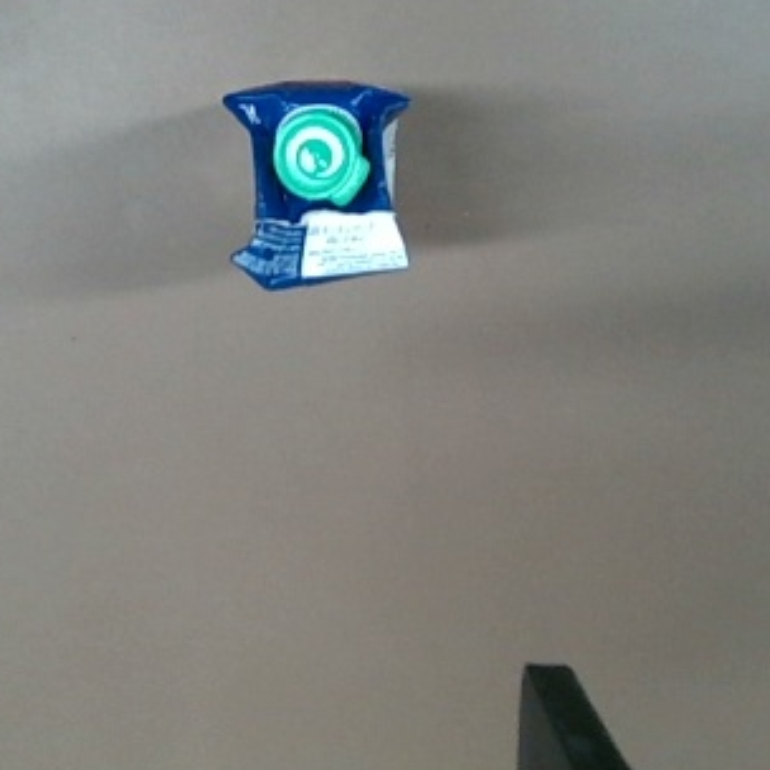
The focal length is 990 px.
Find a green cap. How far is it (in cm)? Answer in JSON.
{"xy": [322, 165], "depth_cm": 34.7}
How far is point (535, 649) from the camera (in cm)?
61.4
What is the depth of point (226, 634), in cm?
61.8
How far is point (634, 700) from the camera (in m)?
0.621
